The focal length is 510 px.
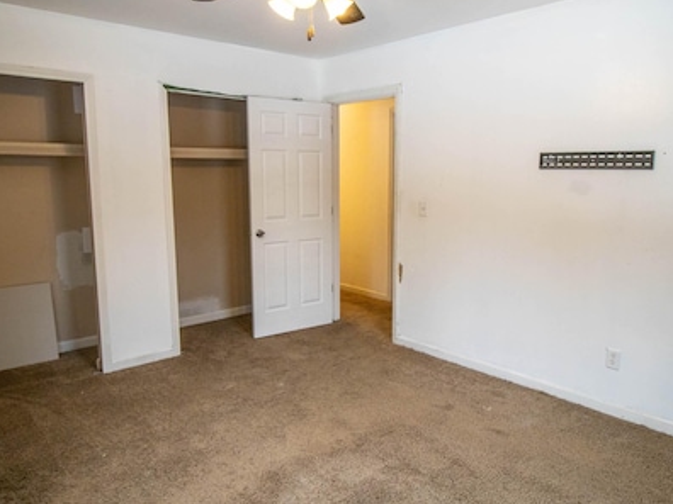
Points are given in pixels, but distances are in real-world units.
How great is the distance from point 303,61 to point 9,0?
2.21 meters

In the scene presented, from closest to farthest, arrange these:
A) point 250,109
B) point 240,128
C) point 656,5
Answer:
1. point 656,5
2. point 250,109
3. point 240,128

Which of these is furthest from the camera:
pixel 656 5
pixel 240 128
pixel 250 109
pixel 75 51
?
pixel 240 128

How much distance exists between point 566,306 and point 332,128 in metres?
2.60

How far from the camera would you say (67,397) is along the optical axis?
3.35m

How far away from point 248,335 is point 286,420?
165cm

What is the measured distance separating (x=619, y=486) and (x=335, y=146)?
342 centimetres

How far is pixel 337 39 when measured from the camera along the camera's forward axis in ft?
12.8

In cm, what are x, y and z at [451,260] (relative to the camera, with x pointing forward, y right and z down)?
(374, 86, 6)

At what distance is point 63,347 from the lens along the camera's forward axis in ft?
13.8

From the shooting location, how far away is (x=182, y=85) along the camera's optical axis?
153 inches

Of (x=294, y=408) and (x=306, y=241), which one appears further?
(x=306, y=241)

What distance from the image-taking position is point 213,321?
16.4 feet

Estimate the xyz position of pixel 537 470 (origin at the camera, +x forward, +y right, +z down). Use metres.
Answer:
(2.42, 0.98, 1.06)

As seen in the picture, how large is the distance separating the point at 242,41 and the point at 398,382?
286 cm

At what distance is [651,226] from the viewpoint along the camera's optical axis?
2.68 m

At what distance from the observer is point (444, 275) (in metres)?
3.81

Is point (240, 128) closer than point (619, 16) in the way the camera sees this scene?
No

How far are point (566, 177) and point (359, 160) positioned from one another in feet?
9.92

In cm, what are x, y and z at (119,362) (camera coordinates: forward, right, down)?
(381, -158, 81)

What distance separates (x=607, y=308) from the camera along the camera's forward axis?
2911 mm

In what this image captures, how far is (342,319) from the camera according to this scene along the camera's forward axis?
497 centimetres

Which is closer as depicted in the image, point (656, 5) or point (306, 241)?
point (656, 5)
